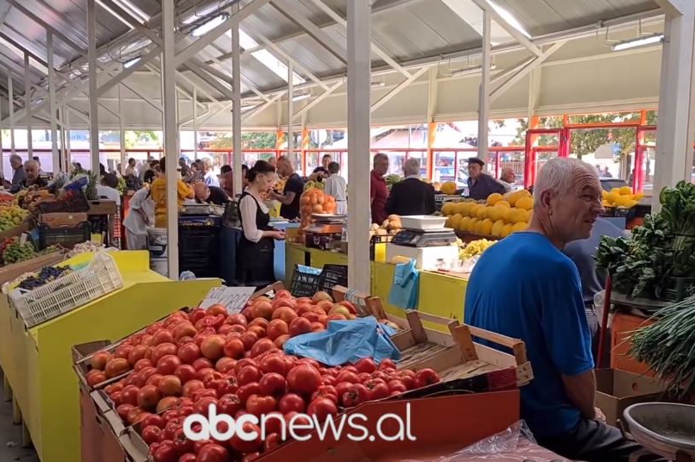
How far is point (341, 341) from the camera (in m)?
2.553
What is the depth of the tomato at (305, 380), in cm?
219.9
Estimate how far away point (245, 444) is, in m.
2.092
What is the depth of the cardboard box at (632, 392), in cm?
297.3
